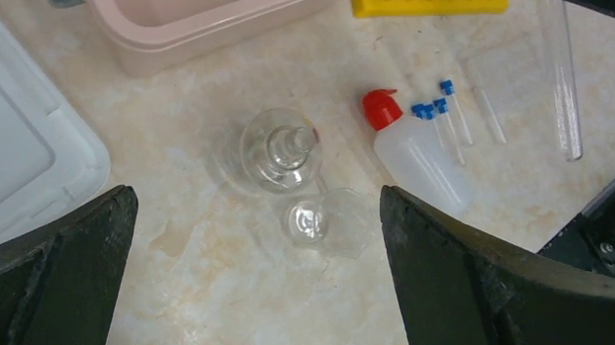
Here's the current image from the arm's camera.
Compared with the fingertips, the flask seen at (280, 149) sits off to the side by 2 centimetres to the right.
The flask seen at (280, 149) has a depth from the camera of 36 centimetres.
